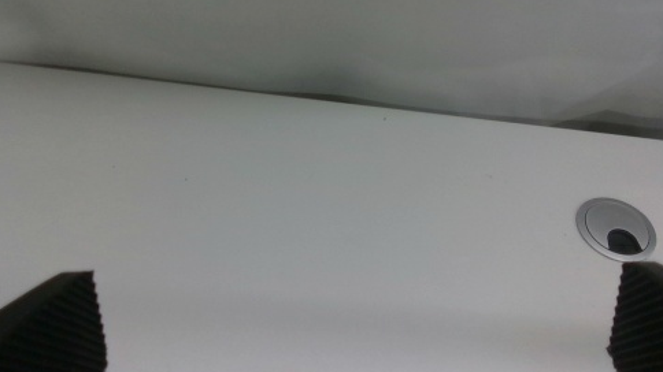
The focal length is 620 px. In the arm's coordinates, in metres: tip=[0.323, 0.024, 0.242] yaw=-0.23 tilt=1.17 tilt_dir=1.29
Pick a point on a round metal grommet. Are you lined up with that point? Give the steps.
Round metal grommet: pixel (614, 227)
Going straight down, the gripper lands: below the image
Offset right in the image ≈ 0.215 m
Offset up in the image ≈ 0.219 m
Image right, in the arm's axes = (cos(yaw), sin(yaw)) = (cos(-0.23), sin(-0.23)) = (0.974, -0.228)
Image up, in the arm's axes = (-sin(yaw), cos(yaw)) = (0.228, 0.974)
Move = offset right × image right + offset up × image up = 0.215 × (0.974, -0.228) + 0.219 × (0.228, 0.974) = (0.259, 0.164) m
Goal = tip + move = (0.323, 0.024) + (0.259, 0.164) = (0.582, 0.188) m
Length of the move = √(0.259² + 0.164²) = 0.307 m
Lined up (within 0.02 m)? 0.307 ≥ 0.02, so no
